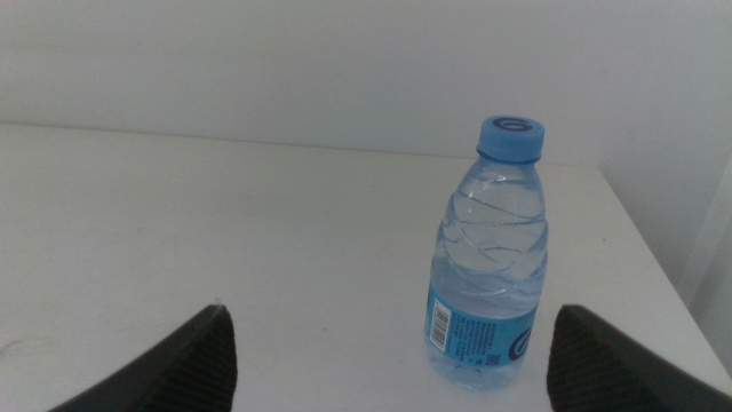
forward gap from the fingertips along the gripper's pointing direction to the bottle (cm): 14.0
lateral gap from the jaws to the bottle (cm): 5.6 right
